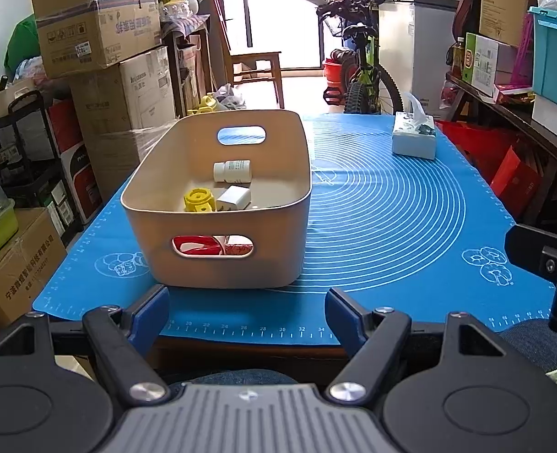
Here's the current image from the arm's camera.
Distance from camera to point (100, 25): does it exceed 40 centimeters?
Yes

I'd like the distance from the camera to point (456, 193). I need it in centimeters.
53.4 centimeters

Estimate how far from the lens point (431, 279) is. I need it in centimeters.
38.1 centimeters

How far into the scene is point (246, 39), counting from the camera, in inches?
115.0 inches

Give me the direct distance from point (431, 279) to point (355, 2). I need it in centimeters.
145.9 centimeters

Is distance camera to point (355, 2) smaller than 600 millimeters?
No

